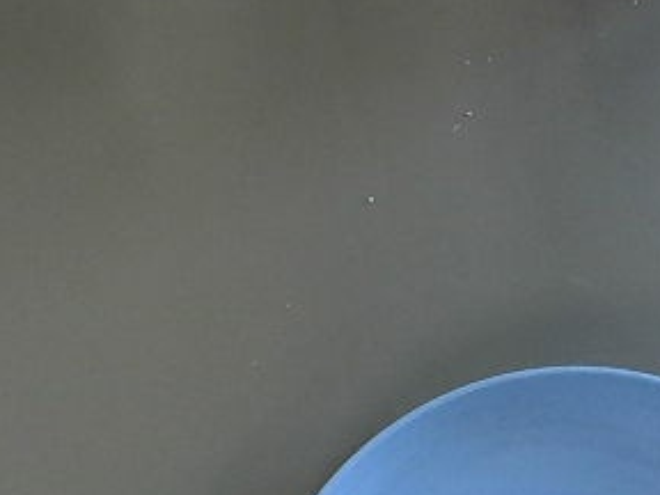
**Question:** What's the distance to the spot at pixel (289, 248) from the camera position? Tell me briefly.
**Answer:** The spot at pixel (289, 248) sits about 38.5 cm away.

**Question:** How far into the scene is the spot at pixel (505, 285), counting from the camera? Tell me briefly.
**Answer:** About 39.1 cm.

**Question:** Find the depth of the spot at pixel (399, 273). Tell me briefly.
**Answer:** 38.8 cm or so.

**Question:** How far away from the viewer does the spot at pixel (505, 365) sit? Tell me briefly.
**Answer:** It's 38.9 cm away.

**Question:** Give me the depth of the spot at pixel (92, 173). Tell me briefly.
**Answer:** I'd say 38.1 cm.

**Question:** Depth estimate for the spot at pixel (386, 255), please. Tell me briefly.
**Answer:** It's about 38.8 cm away.

